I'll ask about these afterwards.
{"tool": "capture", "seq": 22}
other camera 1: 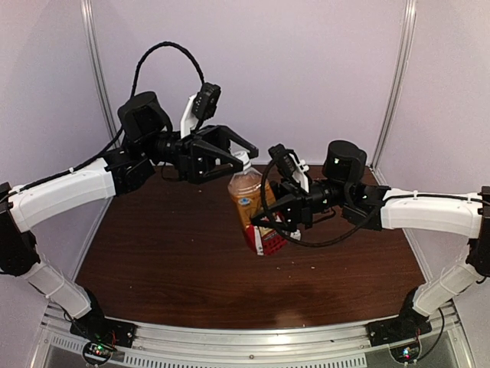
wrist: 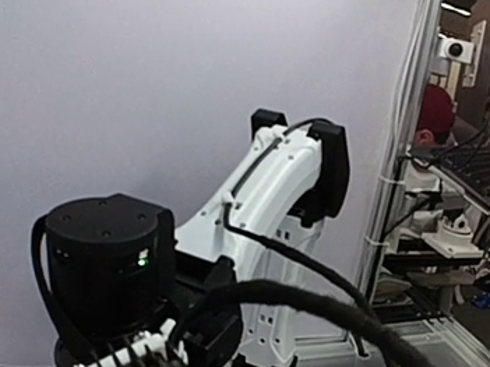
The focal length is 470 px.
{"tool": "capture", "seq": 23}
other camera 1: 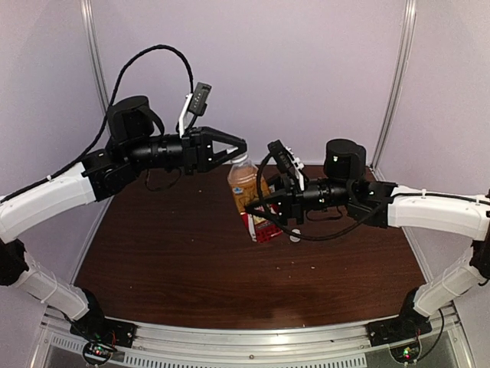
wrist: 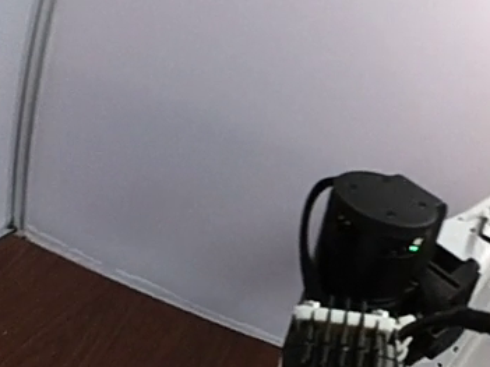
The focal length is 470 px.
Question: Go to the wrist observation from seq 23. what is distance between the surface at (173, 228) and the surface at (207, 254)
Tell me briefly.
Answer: Around 7.3 centimeters, point to point.

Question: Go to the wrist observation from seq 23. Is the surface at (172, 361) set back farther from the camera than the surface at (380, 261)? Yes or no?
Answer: Yes.

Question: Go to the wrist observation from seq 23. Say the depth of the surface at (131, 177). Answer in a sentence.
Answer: That's 79.6 centimeters.

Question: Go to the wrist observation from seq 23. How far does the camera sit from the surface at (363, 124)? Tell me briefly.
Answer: Depth: 67.0 centimeters.

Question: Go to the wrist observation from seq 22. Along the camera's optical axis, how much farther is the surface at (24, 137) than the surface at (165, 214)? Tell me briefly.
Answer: Roughly 37.6 centimeters.

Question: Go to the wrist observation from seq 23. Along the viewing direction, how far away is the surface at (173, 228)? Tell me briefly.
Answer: Somewhere near 80.0 centimeters.

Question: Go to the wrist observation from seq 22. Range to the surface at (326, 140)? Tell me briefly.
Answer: About 43.6 centimeters from the camera.

